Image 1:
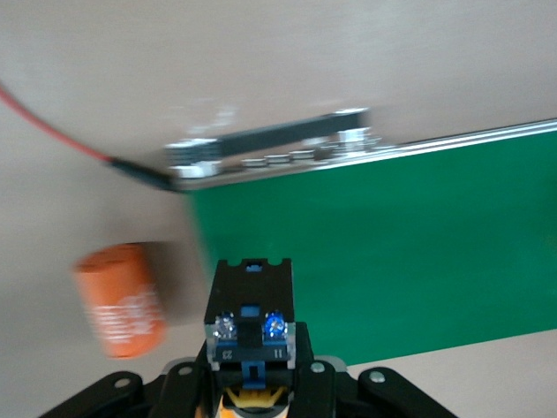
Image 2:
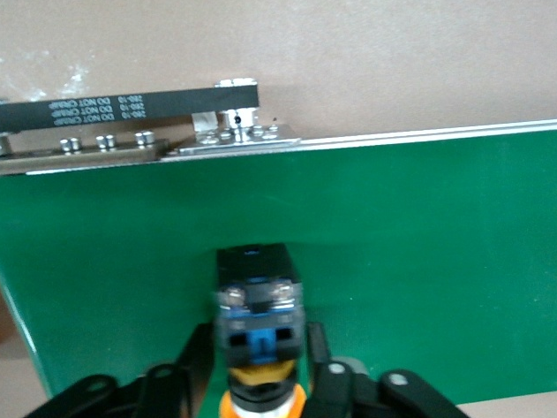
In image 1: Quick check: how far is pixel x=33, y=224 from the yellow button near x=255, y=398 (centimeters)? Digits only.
25.0

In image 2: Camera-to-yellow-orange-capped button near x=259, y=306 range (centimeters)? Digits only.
11.6

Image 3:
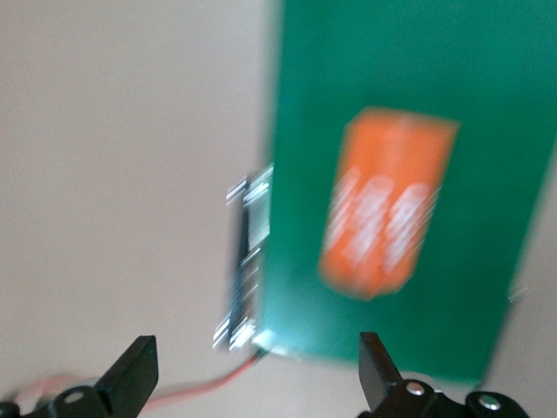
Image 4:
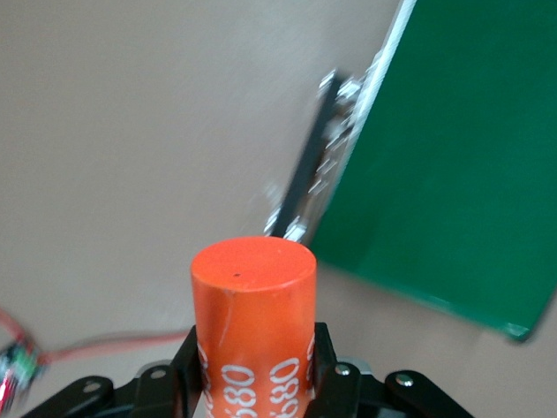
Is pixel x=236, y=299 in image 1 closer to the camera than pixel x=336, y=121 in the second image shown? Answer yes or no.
Yes

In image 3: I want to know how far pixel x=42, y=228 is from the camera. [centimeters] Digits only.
33.6

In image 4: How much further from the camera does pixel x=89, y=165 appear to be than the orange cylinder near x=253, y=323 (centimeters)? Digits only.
16.6

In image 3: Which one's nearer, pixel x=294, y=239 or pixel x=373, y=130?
pixel x=373, y=130

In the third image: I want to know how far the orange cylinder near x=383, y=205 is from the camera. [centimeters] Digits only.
19.0

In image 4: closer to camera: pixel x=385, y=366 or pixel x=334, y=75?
pixel x=334, y=75

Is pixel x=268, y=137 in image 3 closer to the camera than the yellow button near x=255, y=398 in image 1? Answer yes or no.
No

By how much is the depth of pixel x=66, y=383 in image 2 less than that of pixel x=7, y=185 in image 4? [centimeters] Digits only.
11.3

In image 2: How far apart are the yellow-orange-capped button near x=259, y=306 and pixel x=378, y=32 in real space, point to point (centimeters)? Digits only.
15.9

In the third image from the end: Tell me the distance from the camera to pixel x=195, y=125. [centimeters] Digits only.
18.2

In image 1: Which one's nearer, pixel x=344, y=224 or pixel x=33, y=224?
pixel x=344, y=224

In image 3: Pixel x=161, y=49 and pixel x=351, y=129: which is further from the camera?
pixel x=161, y=49

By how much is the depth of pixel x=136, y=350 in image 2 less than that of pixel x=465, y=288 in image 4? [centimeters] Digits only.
4.8

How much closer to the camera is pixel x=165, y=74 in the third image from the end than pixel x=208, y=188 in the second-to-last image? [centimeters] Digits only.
10.2

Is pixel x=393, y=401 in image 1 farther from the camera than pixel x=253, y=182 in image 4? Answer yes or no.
No

